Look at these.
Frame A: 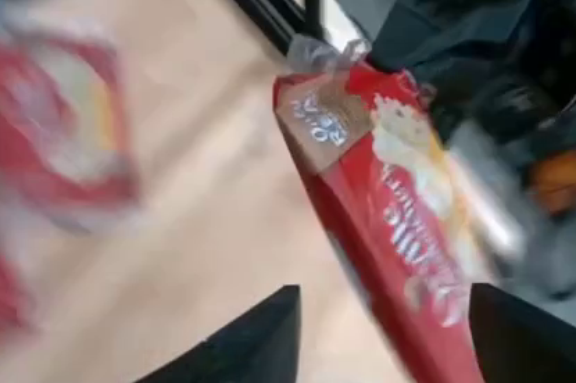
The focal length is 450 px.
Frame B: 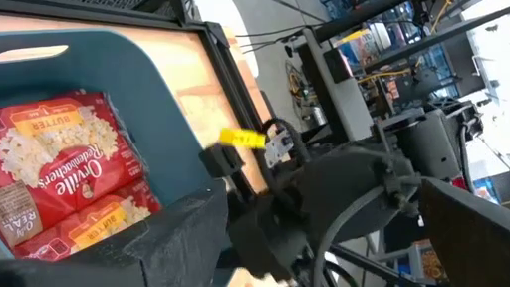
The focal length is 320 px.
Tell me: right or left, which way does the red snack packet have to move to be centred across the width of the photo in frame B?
Right
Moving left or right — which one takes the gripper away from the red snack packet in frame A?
Right
